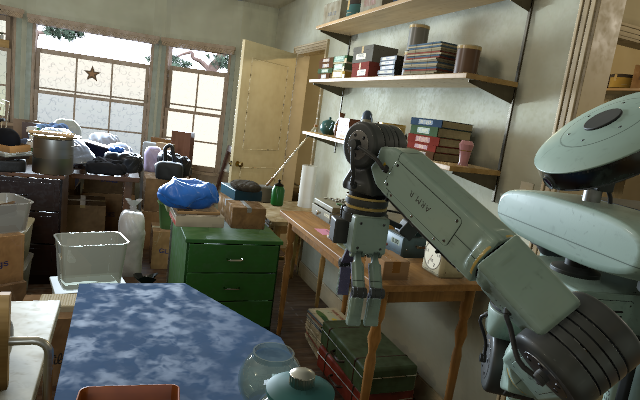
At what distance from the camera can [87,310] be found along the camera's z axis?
1268 mm

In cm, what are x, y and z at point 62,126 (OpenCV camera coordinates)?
(-243.0, -69.4, 469.5)

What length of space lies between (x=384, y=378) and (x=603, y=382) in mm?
2013

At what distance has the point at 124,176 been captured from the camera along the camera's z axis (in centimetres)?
400.4

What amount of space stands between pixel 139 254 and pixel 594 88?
10.587 ft

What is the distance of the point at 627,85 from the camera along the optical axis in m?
4.450

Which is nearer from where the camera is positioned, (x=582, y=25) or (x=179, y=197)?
(x=582, y=25)

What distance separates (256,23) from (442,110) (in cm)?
347.8

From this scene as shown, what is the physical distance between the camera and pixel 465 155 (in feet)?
7.128

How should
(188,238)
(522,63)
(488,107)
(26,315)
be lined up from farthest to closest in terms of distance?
1. (188,238)
2. (488,107)
3. (522,63)
4. (26,315)

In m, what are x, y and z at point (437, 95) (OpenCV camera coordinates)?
(0.627, -0.557, 2.653)

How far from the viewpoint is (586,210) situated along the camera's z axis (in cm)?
76.2

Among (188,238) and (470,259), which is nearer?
(470,259)

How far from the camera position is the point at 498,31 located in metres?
2.248

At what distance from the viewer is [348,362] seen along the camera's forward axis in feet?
8.220

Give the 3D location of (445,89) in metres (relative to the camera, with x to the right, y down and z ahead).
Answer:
(0.654, -0.575, 2.591)

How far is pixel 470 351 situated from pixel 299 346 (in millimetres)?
1149

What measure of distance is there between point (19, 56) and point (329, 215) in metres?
4.030

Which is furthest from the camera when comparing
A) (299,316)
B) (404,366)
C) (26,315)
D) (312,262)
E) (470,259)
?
(312,262)

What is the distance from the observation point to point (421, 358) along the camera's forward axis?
264.5 centimetres

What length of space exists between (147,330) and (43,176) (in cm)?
259.6

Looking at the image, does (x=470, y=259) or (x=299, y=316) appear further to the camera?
(x=299, y=316)

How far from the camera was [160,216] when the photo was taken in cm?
409.4
